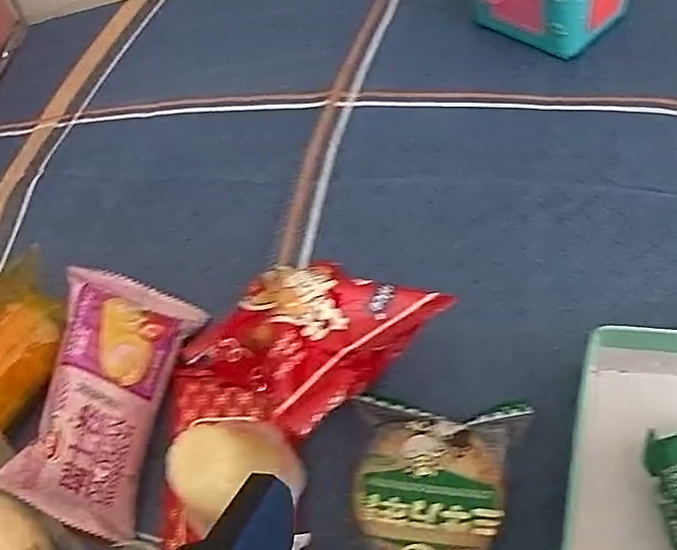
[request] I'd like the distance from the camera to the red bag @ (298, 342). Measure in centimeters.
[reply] 19.5 centimeters
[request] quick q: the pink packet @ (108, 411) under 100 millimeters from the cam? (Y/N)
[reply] N
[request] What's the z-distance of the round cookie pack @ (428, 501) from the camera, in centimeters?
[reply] 18.7 centimeters
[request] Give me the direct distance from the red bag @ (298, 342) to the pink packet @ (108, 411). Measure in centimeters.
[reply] 9.1 centimeters
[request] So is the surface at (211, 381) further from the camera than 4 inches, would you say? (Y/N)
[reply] Y
